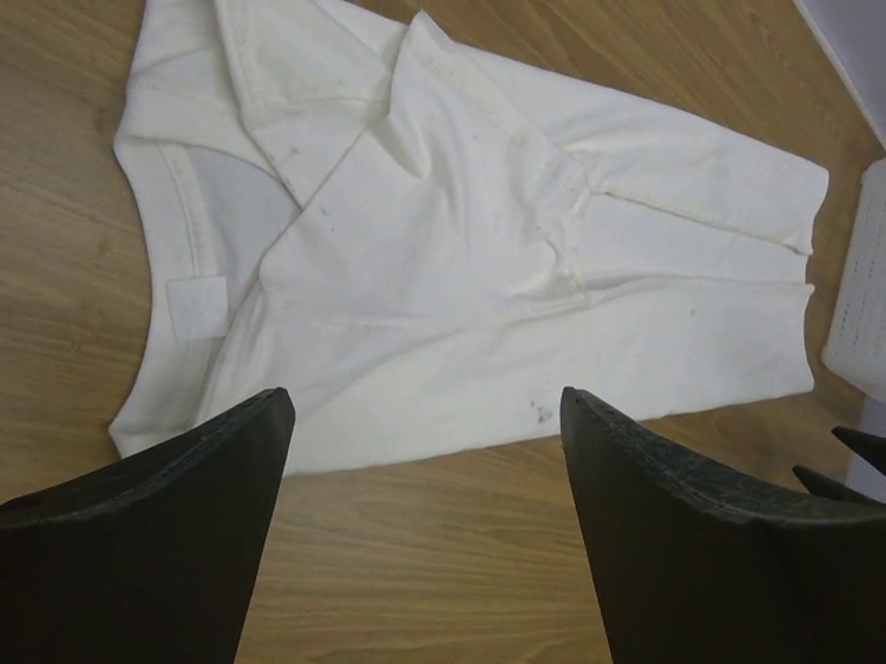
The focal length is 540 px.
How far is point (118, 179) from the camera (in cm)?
24.6
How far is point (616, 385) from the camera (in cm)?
44.9
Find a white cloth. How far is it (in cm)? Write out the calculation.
Location: (435, 231)
Edges: (465, 449), (473, 51)
Size in the image = sqrt((473 - 465)**2 + (449 - 51)**2) = 398 px
Physical size ~ 25.9 cm
Depth = focal length * physical size / size in the image = 540 * 25.9 / 398 = 35.1 cm
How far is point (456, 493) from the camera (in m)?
0.369
